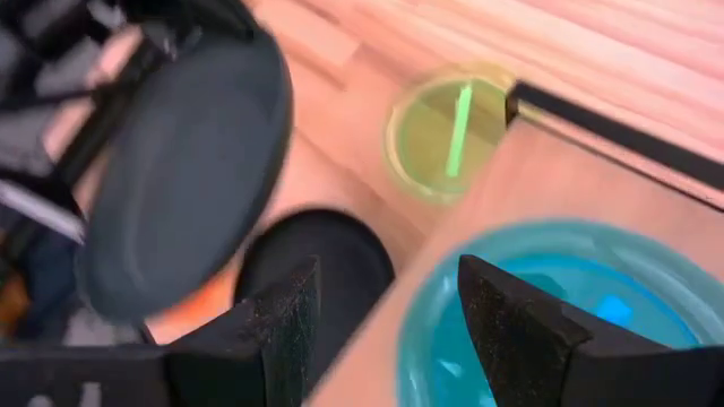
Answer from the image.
### distance from the spot at pixel <518, 253> to the spot at pixel <468, 352>, in mm? Roughly is fine.
about 57 millimetres

### Which one's nearer, the spot at pixel <61, 139> or the spot at pixel <696, 278>?
the spot at pixel <696, 278>

### The spot at pixel <358, 386> or the spot at pixel <626, 280>, farther from camera?
the spot at pixel <358, 386>

### what is distance of the spot at pixel <518, 253> to the camera
Report lengths in mm. Roughly is fine.
about 189 millimetres

